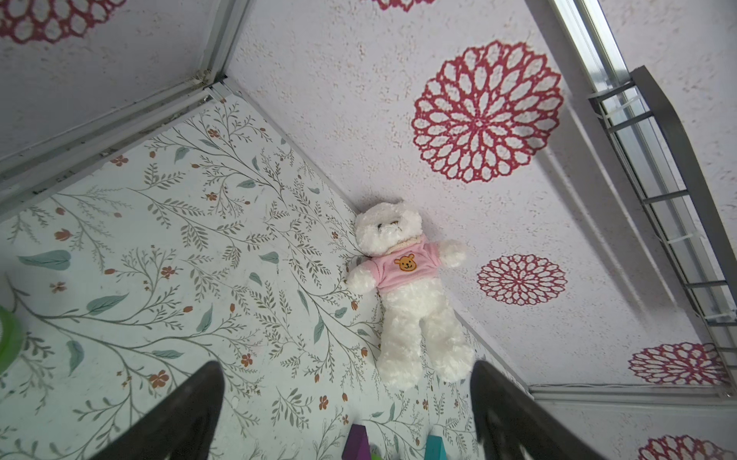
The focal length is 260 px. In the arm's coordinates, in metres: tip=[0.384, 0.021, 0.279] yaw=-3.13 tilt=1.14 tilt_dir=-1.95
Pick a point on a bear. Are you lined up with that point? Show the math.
Bear: pixel (400, 269)
Where the gripper would land, going straight down: (191, 384)
Error right in the picture ~ 0.272 m
Error up in the picture ~ 0.166 m
Picture right, in the arm's axes = (cos(yaw), sin(yaw)) = (cos(-3.13), sin(-3.13)) = (-1.000, -0.012)
Picture up, in the arm's axes = (-sin(yaw), cos(yaw)) = (0.012, -1.000)
Move = error right * picture right + error up * picture up = 0.272 * (-1.000, -0.012) + 0.166 * (0.012, -1.000) = (-0.270, -0.169) m
Goal = tip + move = (0.384, 0.021) + (-0.270, -0.169) = (0.114, -0.148) m
Distance to move = sqrt((-0.270)**2 + (-0.169)**2) = 0.319 m
Lined up (within 0.02 m)? 0.319 >= 0.02, so no
